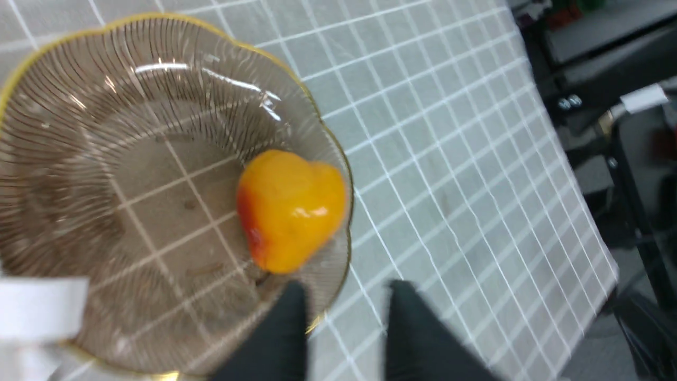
<question>Please report the distance between the lens and the point at (x=351, y=352). Use mm. A rough figure will do.</question>
<answer>The point at (x=351, y=352) is at a depth of 413 mm.</answer>
<question>how far away is the point at (x=346, y=359) from the camera in this shot
Use mm. A rough figure will do.</question>
<answer>The distance from the camera to the point at (x=346, y=359) is 409 mm.</answer>
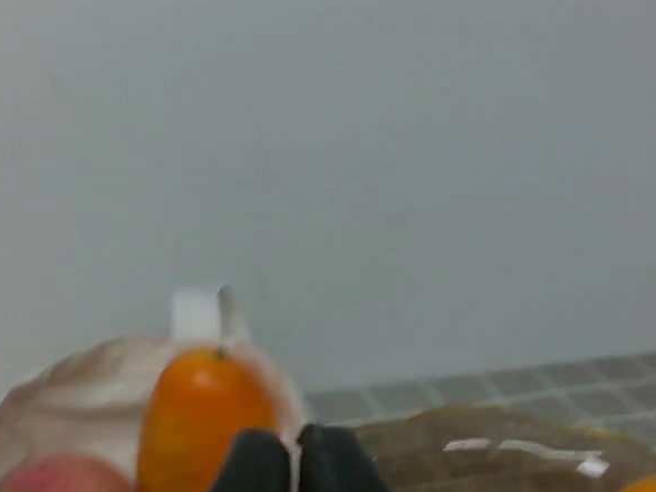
<question>Please report the distance between the lens and the point at (x=135, y=191). Use mm. A rough figure will do.</question>
<answer>The point at (x=135, y=191) is at a depth of 596 mm.</answer>
<question>how far away is the point at (x=417, y=282) from the camera in this shot
Use mm. A rough figure will do.</question>
<answer>The distance from the camera to the point at (x=417, y=282) is 709 mm.</answer>
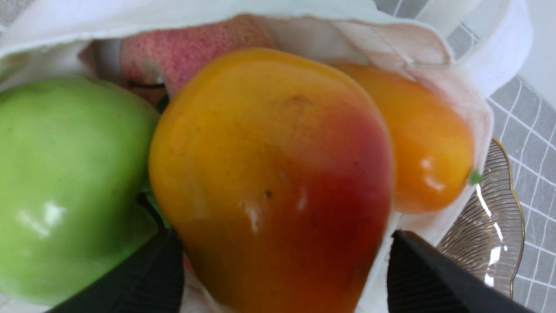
<question>Please report the distance between the lens and the point at (x=470, y=146). Use mm. A rough figure will do.</question>
<answer>The point at (x=470, y=146) is at a depth of 153 mm.</answer>
<question>how far away is the point at (x=373, y=88) from the camera in this shot
Use mm. A rough figure will do.</question>
<answer>The distance from the camera to the point at (x=373, y=88) is 152 mm.</answer>
